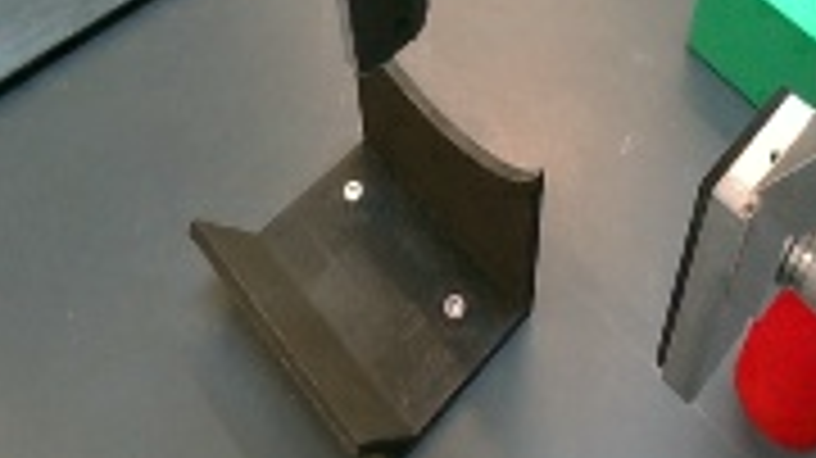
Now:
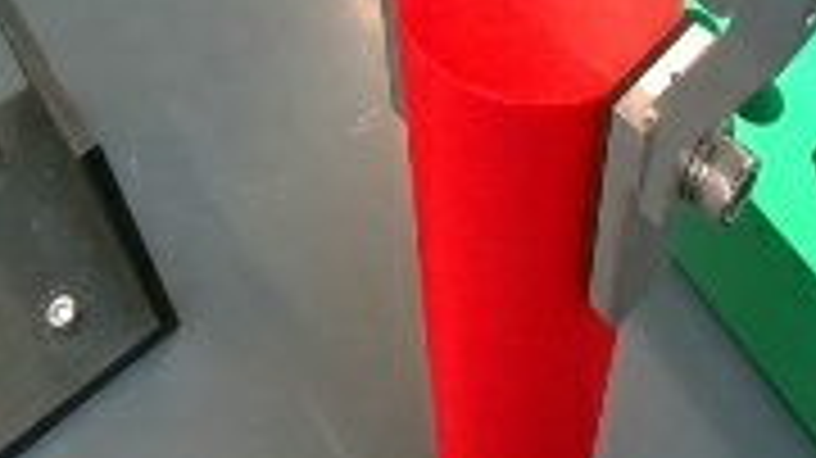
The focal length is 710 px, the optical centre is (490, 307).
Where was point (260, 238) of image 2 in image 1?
[574, 239]
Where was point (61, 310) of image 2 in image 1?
[454, 305]
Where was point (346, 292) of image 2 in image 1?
[651, 273]
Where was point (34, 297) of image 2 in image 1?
[424, 299]
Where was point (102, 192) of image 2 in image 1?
[533, 206]
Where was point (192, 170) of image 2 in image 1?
hidden
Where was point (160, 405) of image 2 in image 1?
[536, 370]
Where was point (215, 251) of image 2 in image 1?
[542, 253]
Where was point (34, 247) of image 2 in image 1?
[410, 262]
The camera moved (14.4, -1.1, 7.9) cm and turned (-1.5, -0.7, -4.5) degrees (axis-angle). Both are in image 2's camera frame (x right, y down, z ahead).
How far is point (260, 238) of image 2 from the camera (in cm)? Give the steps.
In image 1: (574, 239)
Lens distortion: small, but non-square pixels can throw off triangulation
Depth ≈ 28.7 cm
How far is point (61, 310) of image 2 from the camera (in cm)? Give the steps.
In image 1: (454, 305)
Lens distortion: small
Corrected for the turn = (454, 305) rotated by (1.5, 0.7, 4.5) degrees = (464, 284)
Disparity in x = 464 - 61 = 403 px
Pixels from centre = 464 - 490 = -26 px
Depth = (focal length * move right - pixels from centre * move ahead) / disparity = (710 * 14.4 - (-26) * 7.9) / 403 = (10224 - (-205.4)) / 403 = 10429.4 / 403 = 25.9 cm
